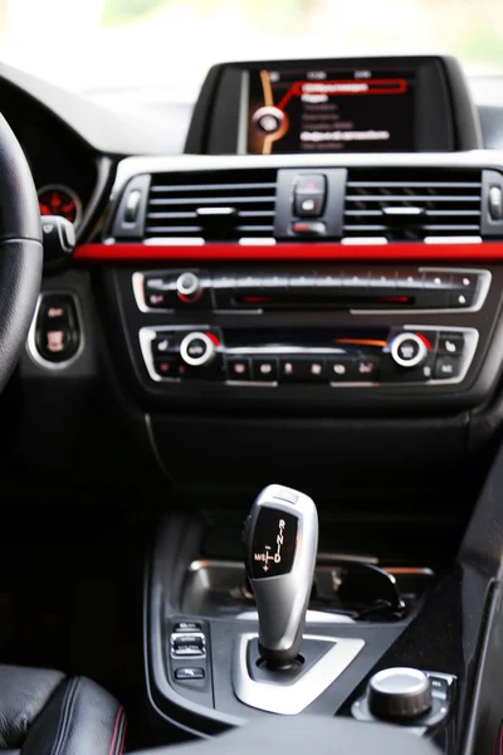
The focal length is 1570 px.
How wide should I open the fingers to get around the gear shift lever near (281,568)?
approximately 0.04 m

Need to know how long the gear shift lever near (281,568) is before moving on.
approximately 0.12 m

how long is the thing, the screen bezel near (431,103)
approximately 0.23 m

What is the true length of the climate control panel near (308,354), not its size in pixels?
approximately 0.25 m

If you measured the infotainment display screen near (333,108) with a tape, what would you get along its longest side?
approximately 0.24 m

